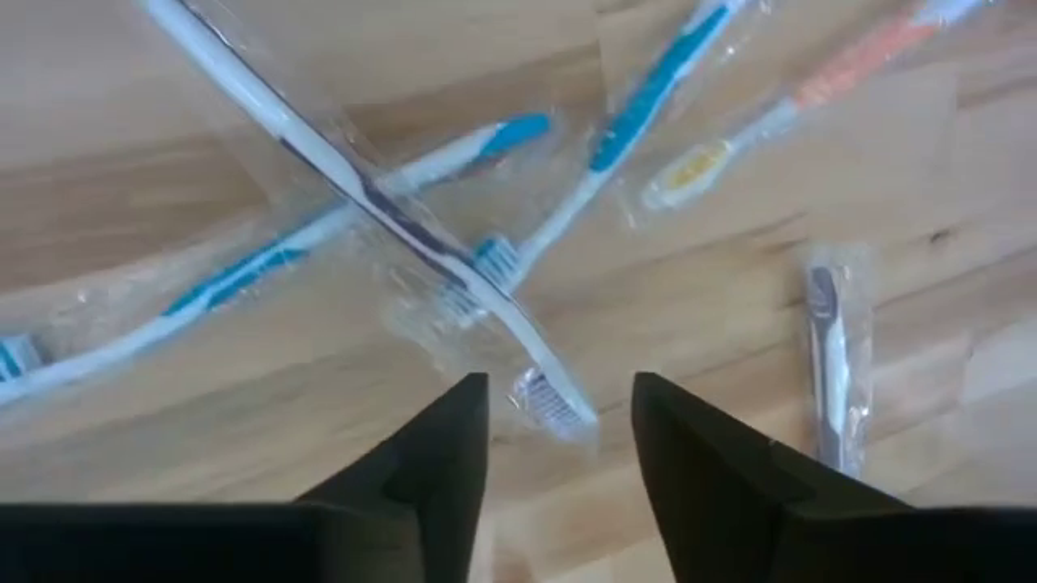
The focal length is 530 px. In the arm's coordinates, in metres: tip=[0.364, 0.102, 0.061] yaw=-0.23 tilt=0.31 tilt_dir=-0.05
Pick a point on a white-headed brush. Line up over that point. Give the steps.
White-headed brush: pixel (425, 243)
Going straight down, the gripper lands at: (489, 295)
Gap right in the picture ≈ -0.021 m
Gap up in the picture ≈ 0.019 m
Picture right, in the arm's axes = (cos(yaw), sin(yaw)) = (cos(-0.23), sin(-0.23)) = (0.974, -0.228)
Picture up, in the arm's axes = (-sin(yaw), cos(yaw)) = (0.228, 0.974)
Move = gap right × picture right + gap up × picture up = -0.021 × (0.974, -0.228) + 0.019 × (0.228, 0.974) = (-0.016, 0.023) m
Target = tip + move = (0.364, 0.102) + (-0.016, 0.023) = (0.348, 0.125) m
Length of the move = √((-0.016)² + 0.023²) = 0.028 m
Already lined up (within 0.02 m)? 0.028 ≥ 0.02, so no
